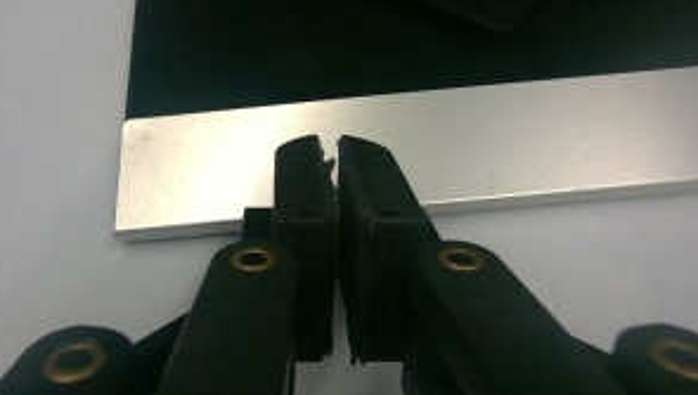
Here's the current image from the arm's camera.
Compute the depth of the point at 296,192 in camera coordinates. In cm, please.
8.7 centimetres

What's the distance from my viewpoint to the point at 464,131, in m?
0.115 metres

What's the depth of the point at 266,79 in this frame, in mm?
129 millimetres

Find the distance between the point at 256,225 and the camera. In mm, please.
91 millimetres

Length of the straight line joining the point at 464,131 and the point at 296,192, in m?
0.046 metres

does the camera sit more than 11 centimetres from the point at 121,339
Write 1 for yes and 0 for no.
0

